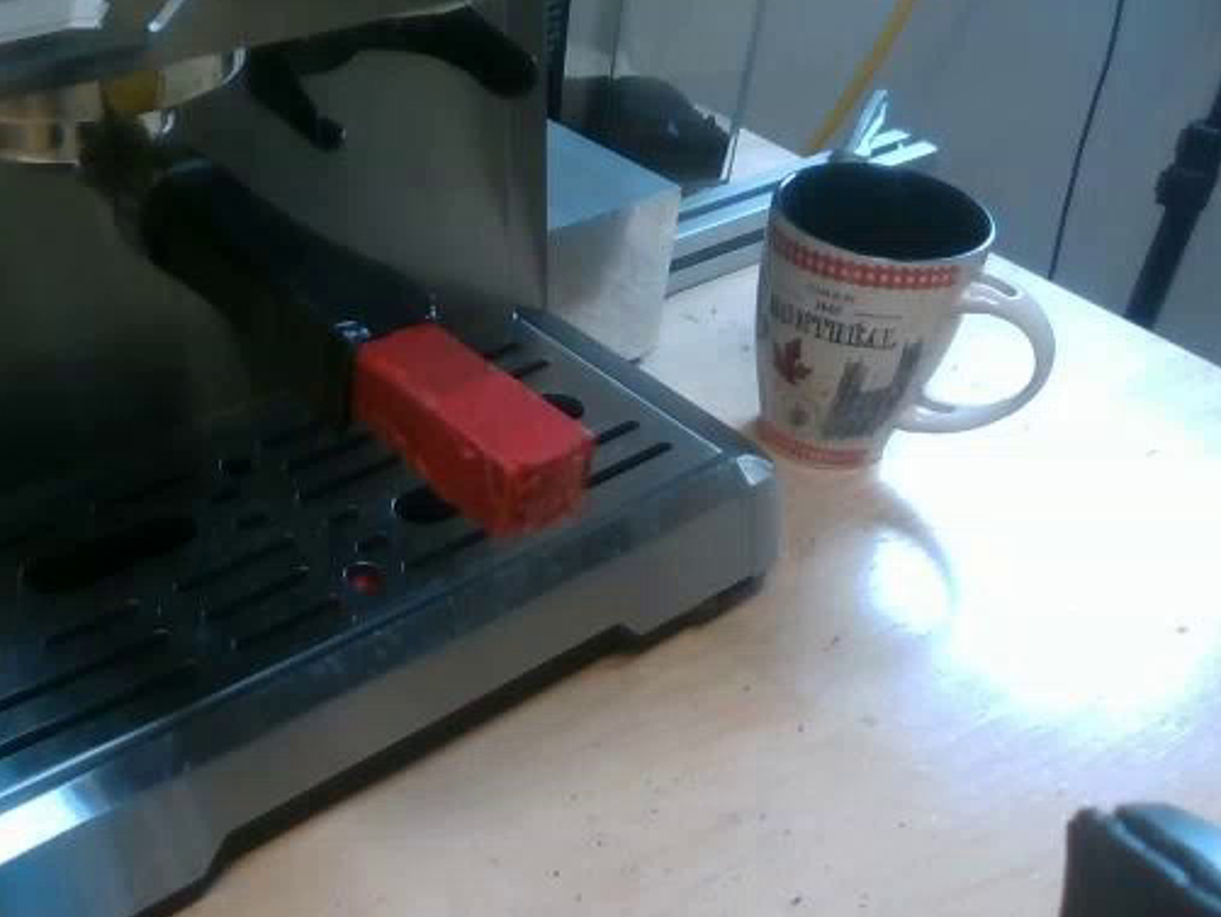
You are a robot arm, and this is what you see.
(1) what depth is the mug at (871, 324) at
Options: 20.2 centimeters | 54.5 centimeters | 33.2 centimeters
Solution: 54.5 centimeters
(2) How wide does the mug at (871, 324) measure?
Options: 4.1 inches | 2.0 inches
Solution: 4.1 inches
